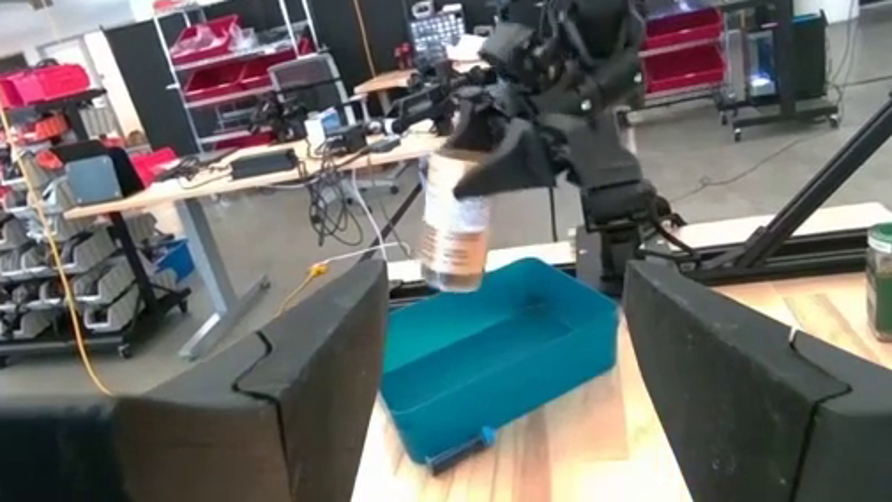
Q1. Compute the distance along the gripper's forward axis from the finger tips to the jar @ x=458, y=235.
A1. 0.340 m

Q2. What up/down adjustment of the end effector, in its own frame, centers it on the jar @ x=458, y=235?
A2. down by 0.143 m

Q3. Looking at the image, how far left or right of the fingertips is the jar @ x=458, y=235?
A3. left by 0.012 m

